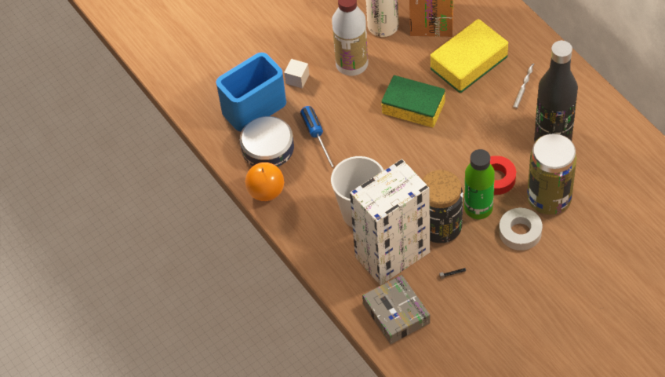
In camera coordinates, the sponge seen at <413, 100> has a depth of 2.6 m.
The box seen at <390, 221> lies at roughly 2.3 m from the camera.
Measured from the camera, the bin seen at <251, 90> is 2.6 m away.
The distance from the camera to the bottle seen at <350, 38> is 2.6 m.
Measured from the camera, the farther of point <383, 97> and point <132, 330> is point <132, 330>.
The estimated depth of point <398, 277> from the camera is 2.4 m.
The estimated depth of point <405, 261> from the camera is 2.4 m.
